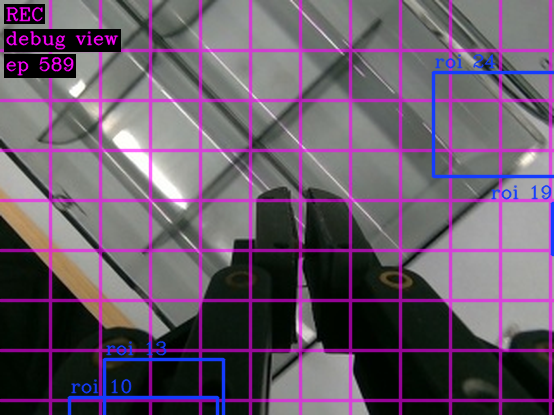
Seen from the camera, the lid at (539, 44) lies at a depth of 14.6cm.
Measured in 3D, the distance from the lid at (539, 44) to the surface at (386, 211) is 8.6cm.
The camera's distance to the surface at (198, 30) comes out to 15.3cm.
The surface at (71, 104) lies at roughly 15.8cm from the camera.
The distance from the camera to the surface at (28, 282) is 25.2cm.
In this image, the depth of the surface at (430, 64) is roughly 14.9cm.
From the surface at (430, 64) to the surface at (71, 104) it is 14.9cm.
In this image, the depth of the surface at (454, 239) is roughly 15.6cm.
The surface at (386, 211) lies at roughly 15.6cm from the camera.
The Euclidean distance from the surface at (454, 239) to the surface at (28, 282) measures 26.5cm.
